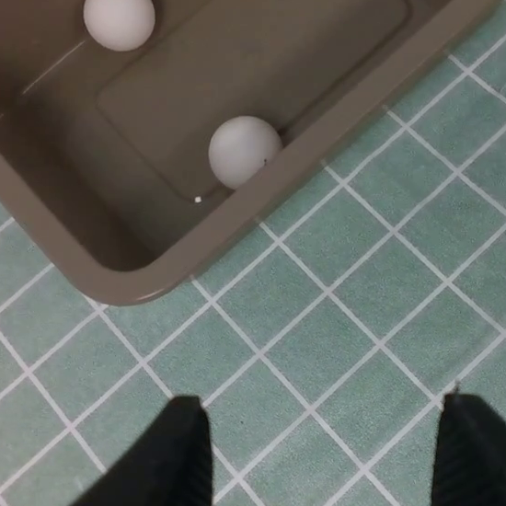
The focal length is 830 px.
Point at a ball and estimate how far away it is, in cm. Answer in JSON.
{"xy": [117, 8], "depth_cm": 45.6}
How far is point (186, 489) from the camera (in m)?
0.098
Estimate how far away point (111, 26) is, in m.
0.460
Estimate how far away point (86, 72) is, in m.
0.487
